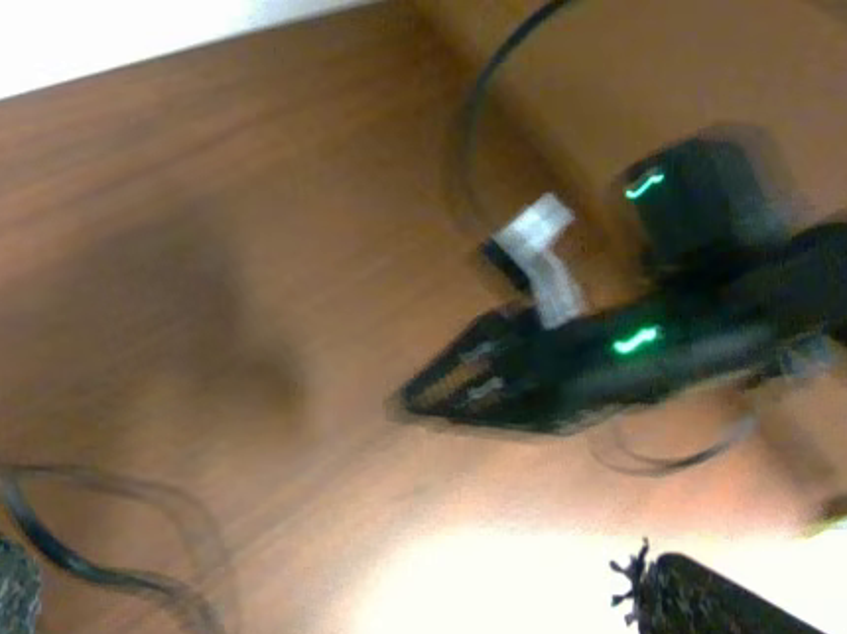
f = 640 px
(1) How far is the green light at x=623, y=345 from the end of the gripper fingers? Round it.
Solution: 11in.
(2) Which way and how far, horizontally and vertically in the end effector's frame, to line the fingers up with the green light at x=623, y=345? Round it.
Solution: 6in to the right, then 3in down.
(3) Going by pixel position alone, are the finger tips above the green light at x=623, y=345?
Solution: No.
